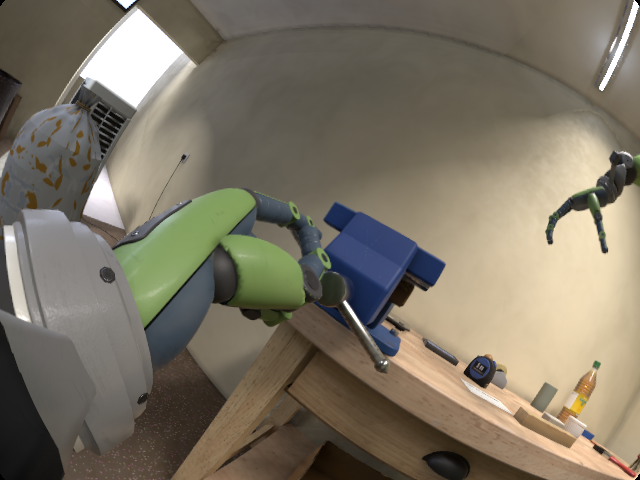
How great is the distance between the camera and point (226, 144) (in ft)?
4.933

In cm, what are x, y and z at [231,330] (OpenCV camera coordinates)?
(-44.8, 45.8, 109.4)

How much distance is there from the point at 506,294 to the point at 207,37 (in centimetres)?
412.4

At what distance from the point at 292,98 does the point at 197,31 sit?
2.518 meters

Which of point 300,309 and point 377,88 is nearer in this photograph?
point 300,309

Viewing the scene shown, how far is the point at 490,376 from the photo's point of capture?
1.263 feet

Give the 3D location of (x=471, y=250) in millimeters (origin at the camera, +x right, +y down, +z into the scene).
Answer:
(594, 41, 806)

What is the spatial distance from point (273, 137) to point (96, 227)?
69.54 inches

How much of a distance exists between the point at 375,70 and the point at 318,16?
1085mm

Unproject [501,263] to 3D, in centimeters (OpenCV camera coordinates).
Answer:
(71.1, 9.2, 74.5)

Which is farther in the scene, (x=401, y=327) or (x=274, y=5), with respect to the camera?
(x=274, y=5)

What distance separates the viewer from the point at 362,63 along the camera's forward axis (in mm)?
1281

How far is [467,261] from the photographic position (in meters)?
0.803

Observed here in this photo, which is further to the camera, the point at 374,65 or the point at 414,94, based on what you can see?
the point at 374,65

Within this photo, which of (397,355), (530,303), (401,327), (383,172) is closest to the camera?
(397,355)

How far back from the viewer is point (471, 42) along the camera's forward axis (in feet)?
3.313

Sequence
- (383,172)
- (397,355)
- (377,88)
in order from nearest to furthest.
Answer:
(397,355), (383,172), (377,88)

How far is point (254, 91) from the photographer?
1.595 metres

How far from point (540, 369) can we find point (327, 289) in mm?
1062

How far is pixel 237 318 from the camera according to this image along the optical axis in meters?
1.099

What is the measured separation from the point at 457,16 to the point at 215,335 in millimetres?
2475

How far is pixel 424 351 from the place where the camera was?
0.470 metres

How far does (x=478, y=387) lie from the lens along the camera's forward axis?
1.218ft
